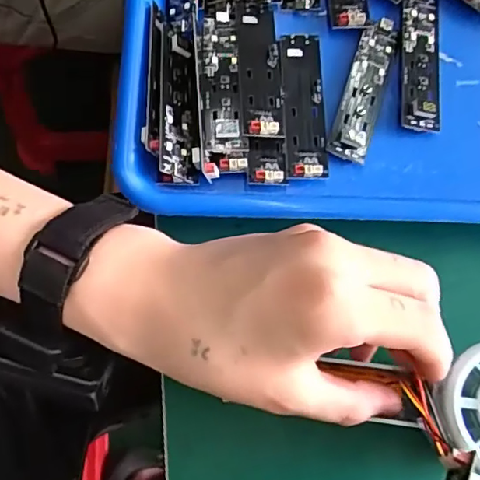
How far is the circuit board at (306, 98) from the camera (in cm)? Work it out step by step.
Endpoints: (298, 35), (308, 178)
Physical size ≈ 8.2 cm
Size in pixels = √((308 - 298)² + (178 - 35)²) = 143 px
Focal length ≈ 550 px
Depth = focal length × physical size / size in pixels = 550 × 8.2 / 143 = 31.5 cm
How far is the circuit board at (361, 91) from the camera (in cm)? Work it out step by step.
Endpoints: (385, 17), (343, 160)
Physical size ≈ 8.6 cm
Size in pixels = √((385 - 343)² + (160 - 17)²) = 149 px
Depth = focal length × physical size / size in pixels = 550 × 8.6 / 149 = 31.7 cm
